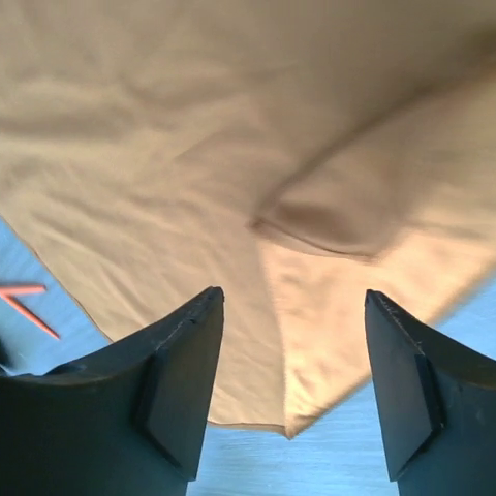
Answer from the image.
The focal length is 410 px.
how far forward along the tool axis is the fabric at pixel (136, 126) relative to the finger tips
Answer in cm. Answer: 11.9
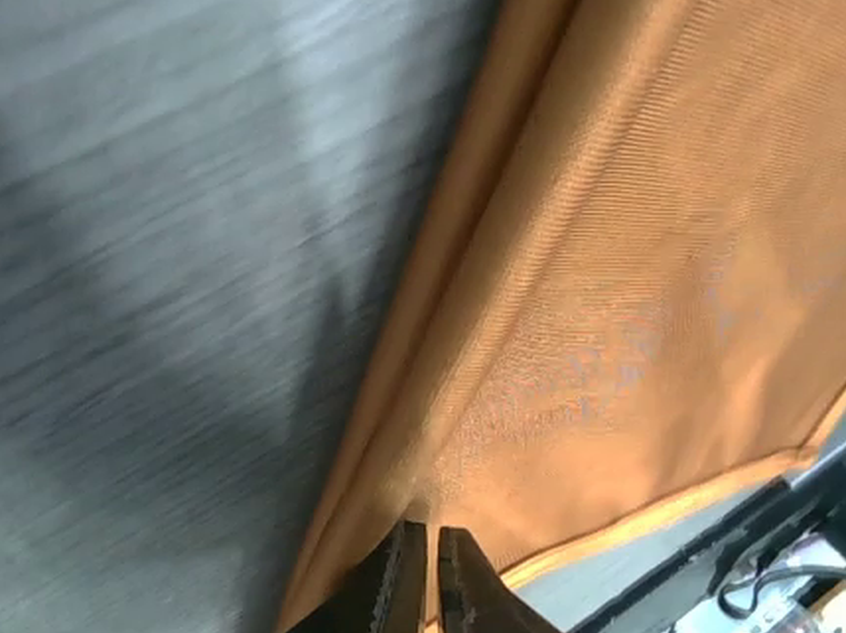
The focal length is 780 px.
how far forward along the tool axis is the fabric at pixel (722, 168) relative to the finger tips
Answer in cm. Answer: 3.7
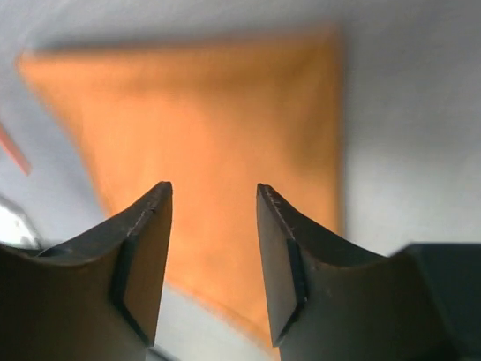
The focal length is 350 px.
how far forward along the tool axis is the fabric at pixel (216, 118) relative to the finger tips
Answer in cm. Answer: 5.3
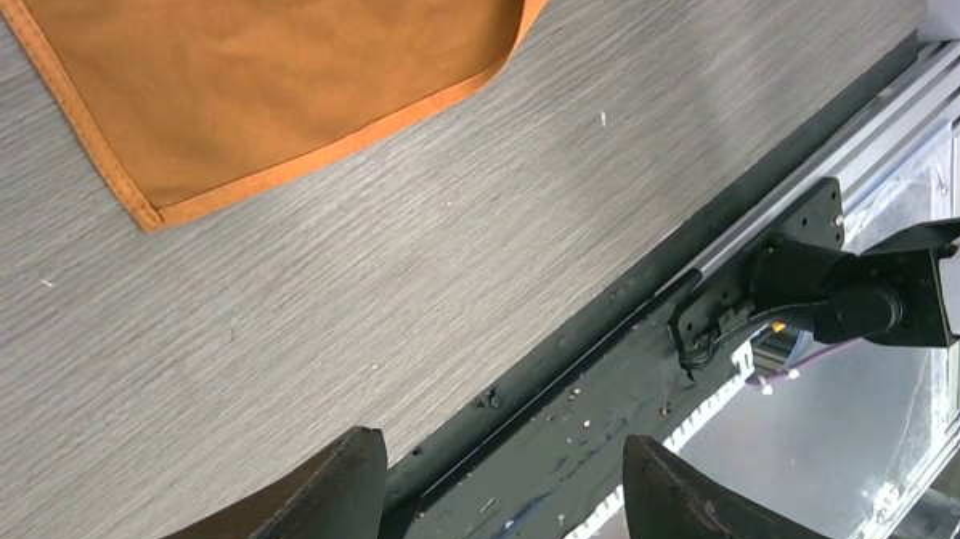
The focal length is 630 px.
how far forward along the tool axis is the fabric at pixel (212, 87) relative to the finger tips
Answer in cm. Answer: 16.3
